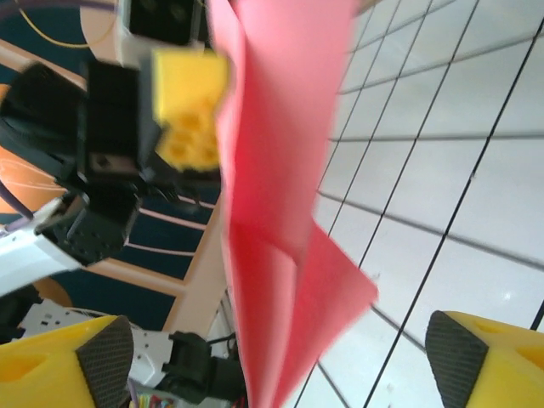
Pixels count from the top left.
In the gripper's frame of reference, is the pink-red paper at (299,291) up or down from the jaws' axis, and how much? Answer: down 27 mm
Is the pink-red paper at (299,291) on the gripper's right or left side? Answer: right
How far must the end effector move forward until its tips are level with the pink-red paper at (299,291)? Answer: 49 mm
